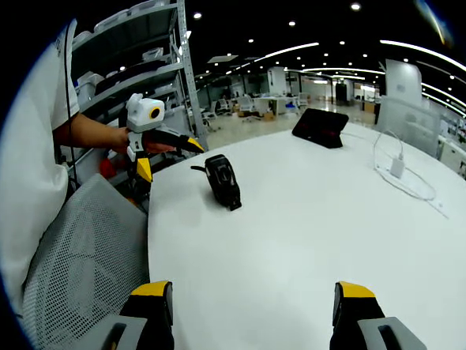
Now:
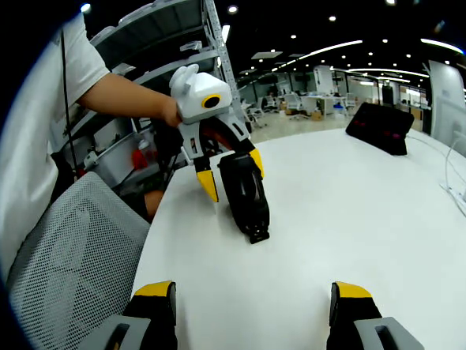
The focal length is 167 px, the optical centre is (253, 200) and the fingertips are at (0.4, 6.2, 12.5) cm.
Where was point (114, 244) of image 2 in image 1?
[120, 233]
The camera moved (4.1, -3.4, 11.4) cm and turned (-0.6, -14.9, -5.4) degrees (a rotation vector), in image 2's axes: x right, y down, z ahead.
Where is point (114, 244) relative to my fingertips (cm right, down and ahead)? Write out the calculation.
In image 1: (120, 233)
Lens distortion: too large to triangulate
Depth by eye ≈ 20.1 cm
Right of the camera ≈ -23.2 cm
Down from the camera ≈ 7.4 cm
Offset = (right, down, depth) - fingertips = (-23.2, 7.4, 20.1) - (0.4, 6.2, 12.5) = (-23.6, 1.2, 7.6) cm
Between the fingers? no
